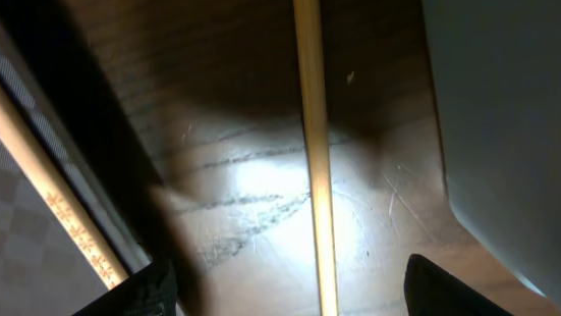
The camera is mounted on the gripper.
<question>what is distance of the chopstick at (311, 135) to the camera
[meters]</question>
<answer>0.106 m.</answer>
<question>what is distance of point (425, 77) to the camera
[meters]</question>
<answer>0.100 m.</answer>
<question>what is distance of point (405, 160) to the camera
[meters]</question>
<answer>0.110 m.</answer>
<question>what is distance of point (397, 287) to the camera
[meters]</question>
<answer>0.132 m.</answer>
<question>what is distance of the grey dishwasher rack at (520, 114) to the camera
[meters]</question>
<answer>0.069 m.</answer>
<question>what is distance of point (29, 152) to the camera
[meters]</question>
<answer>0.100 m.</answer>
